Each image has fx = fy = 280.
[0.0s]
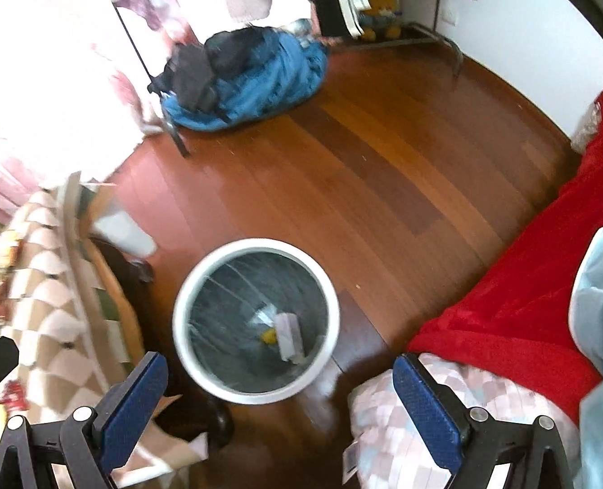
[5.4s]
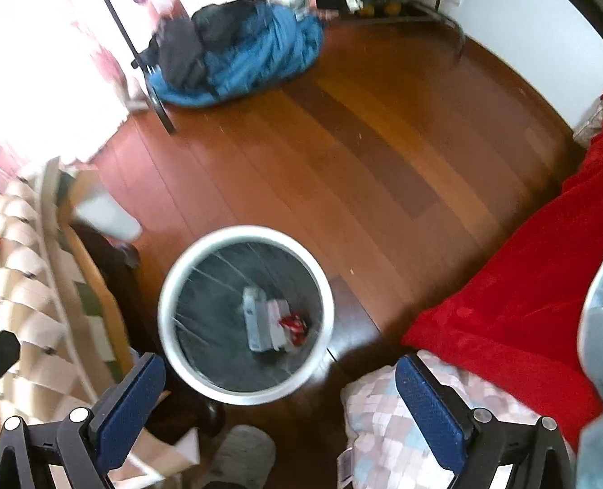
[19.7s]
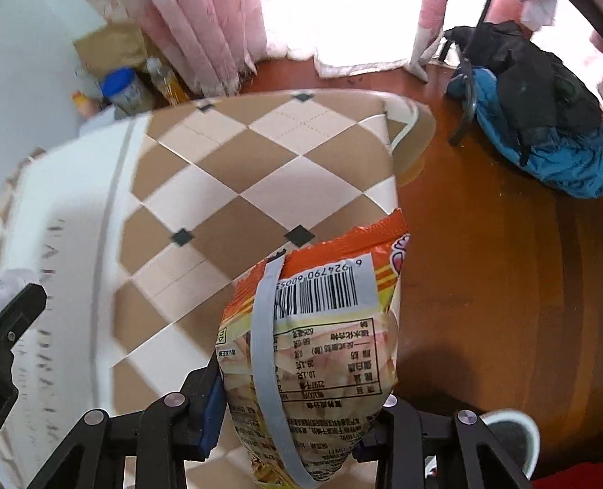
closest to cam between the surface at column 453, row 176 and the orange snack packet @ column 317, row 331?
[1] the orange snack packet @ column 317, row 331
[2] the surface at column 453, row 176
1

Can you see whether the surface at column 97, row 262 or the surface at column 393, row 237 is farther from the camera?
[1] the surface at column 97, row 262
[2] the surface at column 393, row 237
1

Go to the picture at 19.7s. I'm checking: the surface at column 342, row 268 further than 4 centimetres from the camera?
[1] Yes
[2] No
1

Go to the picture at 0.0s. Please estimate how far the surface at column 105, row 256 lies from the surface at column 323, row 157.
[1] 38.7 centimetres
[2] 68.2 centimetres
2

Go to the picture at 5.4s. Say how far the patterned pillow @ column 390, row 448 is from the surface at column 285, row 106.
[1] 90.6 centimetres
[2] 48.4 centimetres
1

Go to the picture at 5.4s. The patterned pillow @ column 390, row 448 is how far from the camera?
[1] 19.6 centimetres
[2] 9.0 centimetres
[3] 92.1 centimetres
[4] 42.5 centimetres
1

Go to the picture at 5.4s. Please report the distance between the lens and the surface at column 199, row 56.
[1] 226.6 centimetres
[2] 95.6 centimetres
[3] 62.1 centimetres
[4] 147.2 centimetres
3

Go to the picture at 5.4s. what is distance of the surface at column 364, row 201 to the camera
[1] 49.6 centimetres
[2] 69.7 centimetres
2

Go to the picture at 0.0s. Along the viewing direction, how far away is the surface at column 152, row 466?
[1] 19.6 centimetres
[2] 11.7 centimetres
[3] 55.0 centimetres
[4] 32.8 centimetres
1

